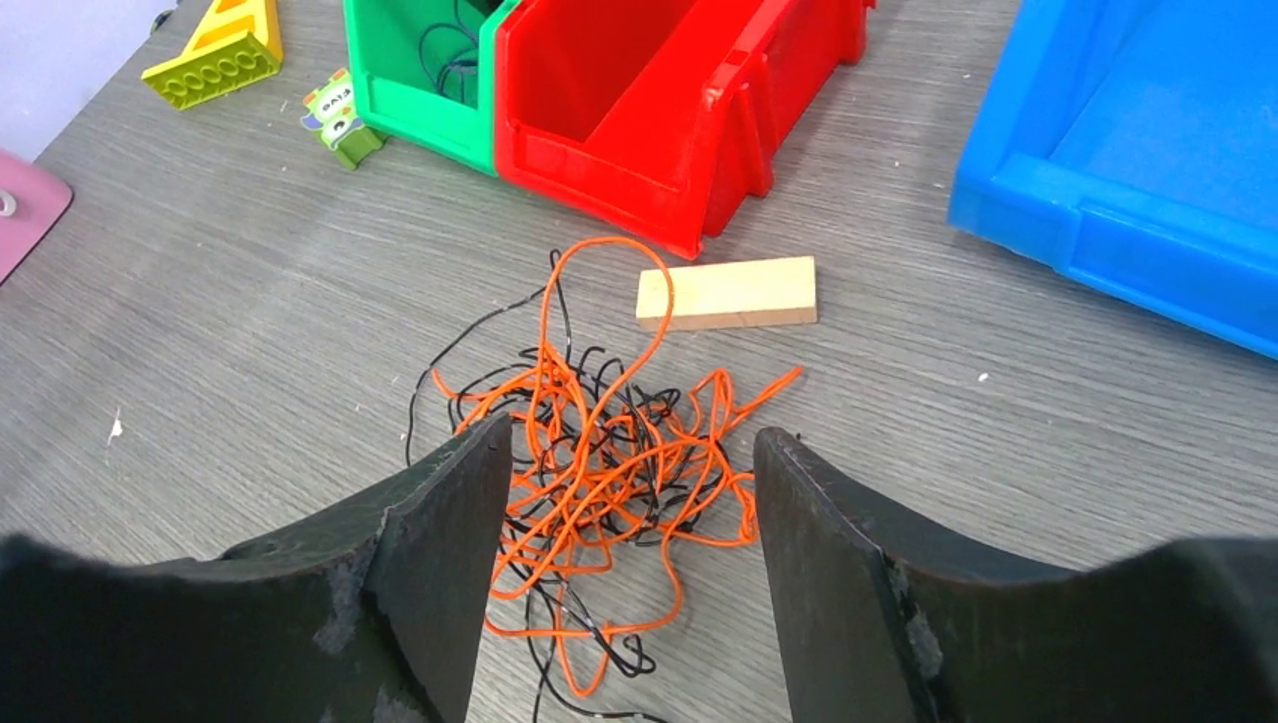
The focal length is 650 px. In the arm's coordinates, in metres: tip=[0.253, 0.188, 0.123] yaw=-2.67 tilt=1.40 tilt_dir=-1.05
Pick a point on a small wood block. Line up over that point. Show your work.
Small wood block: at (748, 292)
Where the gripper would land: (724, 546)
Error right in the image ≈ 0.019 m
Error up in the image ≈ 0.097 m
Image right, in the arm's axes = (cos(yaw), sin(yaw)) = (cos(-2.67), sin(-2.67)) = (-0.891, -0.454)
Image up, in the arm's axes = (-sin(yaw), cos(yaw)) = (0.454, -0.891)
Move = error right * image right + error up * image up = 0.019 * (-0.891, -0.454) + 0.097 * (0.454, -0.891) = (0.027, -0.095) m
Target = tip + move = (0.253, 0.188) + (0.027, -0.095) = (0.280, 0.093) m
Length of the move = sqrt(0.027^2 + (-0.095)^2) = 0.099 m
Lined up before the move (within 0.02 m)? 0.099 >= 0.02, so no
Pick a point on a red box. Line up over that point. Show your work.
Red box: at (659, 89)
Where the gripper would land: (724, 546)
Error right in the image ≈ -0.018 m
Error up in the image ≈ 0.242 m
Image right, in the arm's axes = (cos(yaw), sin(yaw)) = (cos(-2.67), sin(-2.67)) = (-0.891, -0.454)
Image up, in the arm's axes = (-sin(yaw), cos(yaw)) = (0.454, -0.891)
Move = error right * image right + error up * image up = -0.018 * (-0.891, -0.454) + 0.242 * (0.454, -0.891) = (0.126, -0.207) m
Target = tip + move = (0.253, 0.188) + (0.126, -0.207) = (0.379, -0.019) m
Length of the move = sqrt(0.126^2 + (-0.207)^2) = 0.242 m
Lined up before the move (within 0.02 m)? 0.242 >= 0.02, so no
